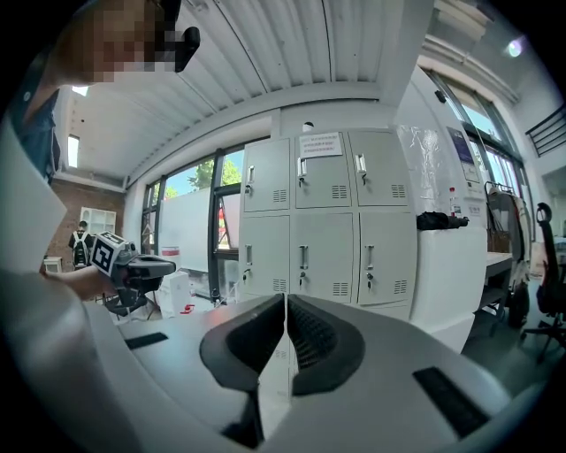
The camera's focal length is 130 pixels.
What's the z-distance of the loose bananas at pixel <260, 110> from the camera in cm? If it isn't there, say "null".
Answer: null
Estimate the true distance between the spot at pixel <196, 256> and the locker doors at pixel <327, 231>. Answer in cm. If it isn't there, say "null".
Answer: 207.8
